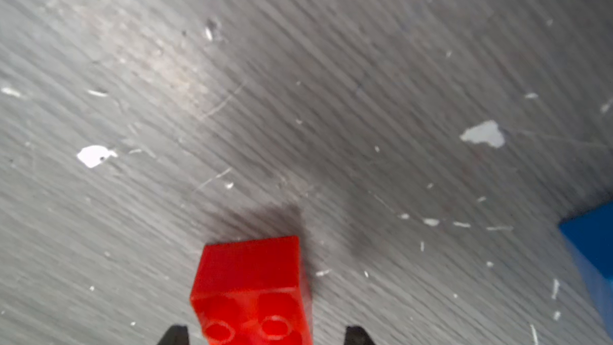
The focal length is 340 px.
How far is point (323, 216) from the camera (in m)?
0.102
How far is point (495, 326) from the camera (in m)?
0.120
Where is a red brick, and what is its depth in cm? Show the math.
Location: (253, 283)
Edges: (195, 314), (310, 303)
Apparent size = sqrt((310 - 195)^2 + (314 - 303)^2) = 116 px
Physical size: about 3.3 cm
Distance = focal length * physical size / apparent size = 340 * 3.3 / 116 = 9.7 cm
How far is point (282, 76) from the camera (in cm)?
8.2
